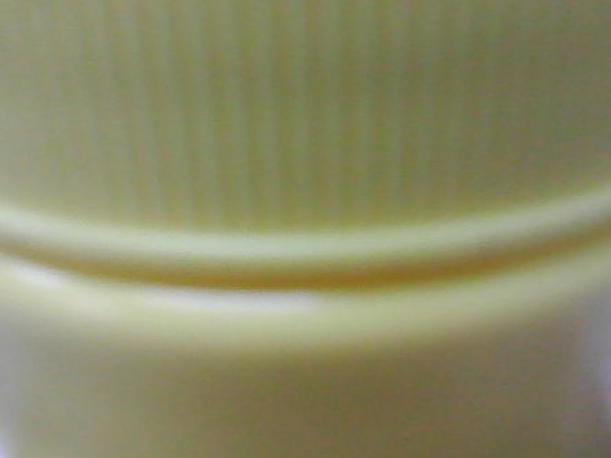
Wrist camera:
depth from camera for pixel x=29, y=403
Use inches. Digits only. 2
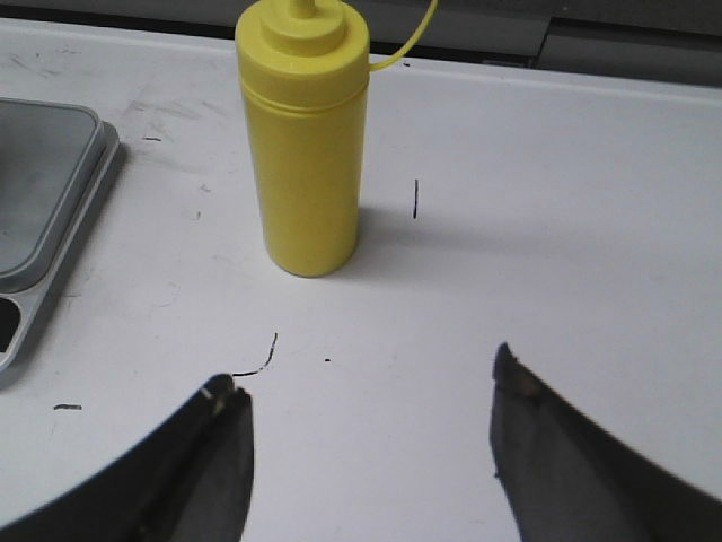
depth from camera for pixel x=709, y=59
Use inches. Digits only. 19
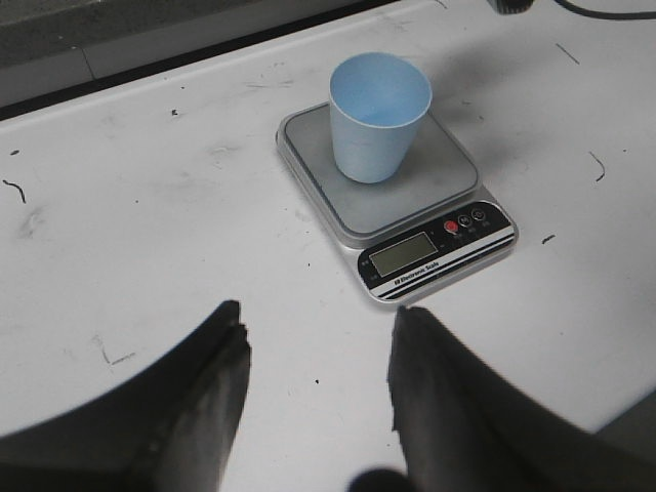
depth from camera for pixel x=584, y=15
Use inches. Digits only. 25
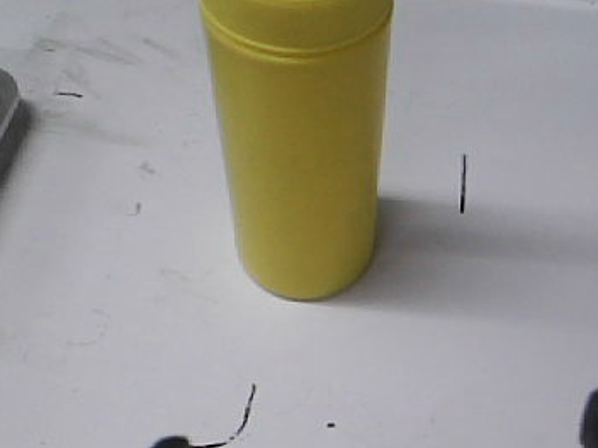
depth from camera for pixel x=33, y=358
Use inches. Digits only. 14
